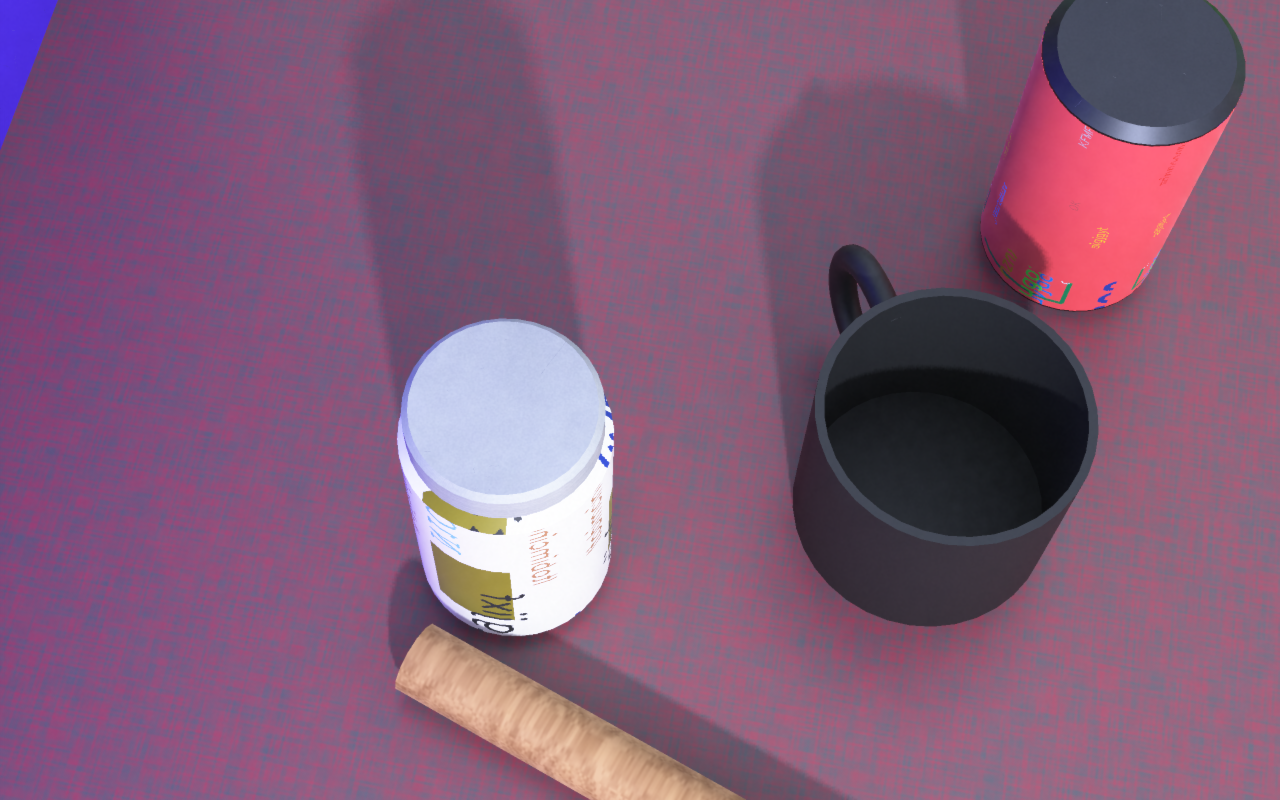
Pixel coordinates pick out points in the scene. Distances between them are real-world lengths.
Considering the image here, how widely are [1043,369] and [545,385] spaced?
179 mm

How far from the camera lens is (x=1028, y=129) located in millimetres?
671

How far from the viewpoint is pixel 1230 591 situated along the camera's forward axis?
0.695 metres

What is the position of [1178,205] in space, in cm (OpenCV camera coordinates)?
(18.4, -6.7, 68.4)

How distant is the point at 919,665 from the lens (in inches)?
26.81

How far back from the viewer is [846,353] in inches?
25.90

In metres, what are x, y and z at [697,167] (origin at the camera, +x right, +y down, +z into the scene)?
(0.022, -0.089, 0.763)

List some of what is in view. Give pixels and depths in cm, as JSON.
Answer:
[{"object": "can", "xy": [1108, 146], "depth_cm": 63.9}]

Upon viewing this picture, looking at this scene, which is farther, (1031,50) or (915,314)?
(1031,50)

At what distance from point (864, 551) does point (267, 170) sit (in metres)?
0.278

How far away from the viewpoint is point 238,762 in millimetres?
662

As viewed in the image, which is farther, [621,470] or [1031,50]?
[1031,50]

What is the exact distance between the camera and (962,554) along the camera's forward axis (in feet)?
2.046

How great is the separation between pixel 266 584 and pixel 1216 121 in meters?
0.352

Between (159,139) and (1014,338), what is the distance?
33.4cm

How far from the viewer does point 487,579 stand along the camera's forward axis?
62.8cm

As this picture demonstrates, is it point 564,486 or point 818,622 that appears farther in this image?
point 818,622

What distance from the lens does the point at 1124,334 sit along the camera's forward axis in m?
0.737
